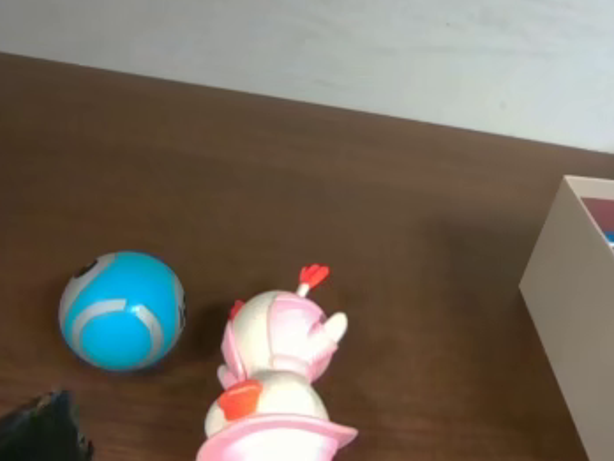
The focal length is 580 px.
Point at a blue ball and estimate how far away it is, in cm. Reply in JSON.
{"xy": [124, 294], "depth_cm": 26.5}
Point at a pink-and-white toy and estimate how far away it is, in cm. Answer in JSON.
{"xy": [274, 442], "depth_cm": 22.7}
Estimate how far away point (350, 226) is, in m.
0.439
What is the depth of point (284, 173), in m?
0.489
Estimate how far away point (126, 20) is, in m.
0.586
